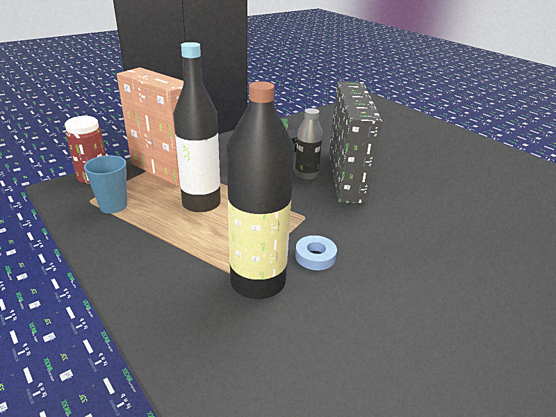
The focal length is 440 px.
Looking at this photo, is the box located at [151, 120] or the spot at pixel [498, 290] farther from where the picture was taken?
the box located at [151, 120]

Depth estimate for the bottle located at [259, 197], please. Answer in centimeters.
56.1 cm

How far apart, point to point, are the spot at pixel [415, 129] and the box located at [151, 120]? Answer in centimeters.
72.3 cm

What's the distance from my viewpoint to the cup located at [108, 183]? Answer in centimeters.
78.8 cm

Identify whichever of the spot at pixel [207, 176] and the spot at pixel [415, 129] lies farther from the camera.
the spot at pixel [415, 129]

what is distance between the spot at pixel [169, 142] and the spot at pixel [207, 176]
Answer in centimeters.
12.8 cm

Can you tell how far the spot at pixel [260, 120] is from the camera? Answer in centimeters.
52.7 cm

